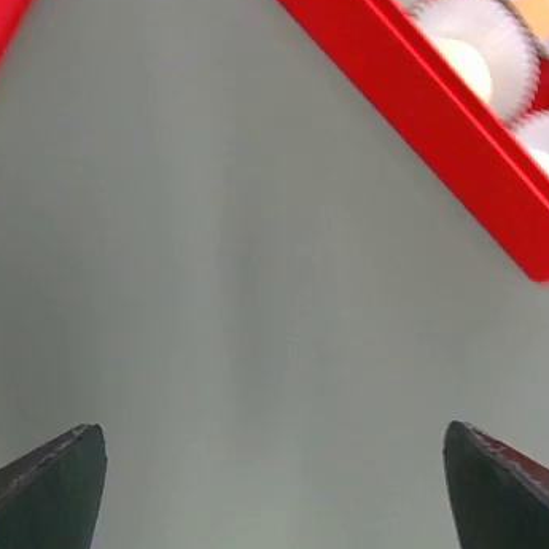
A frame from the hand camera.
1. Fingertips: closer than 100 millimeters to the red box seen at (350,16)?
No
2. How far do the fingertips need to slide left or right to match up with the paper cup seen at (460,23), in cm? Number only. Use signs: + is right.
9.7
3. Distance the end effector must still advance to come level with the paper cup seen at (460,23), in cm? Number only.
26.3
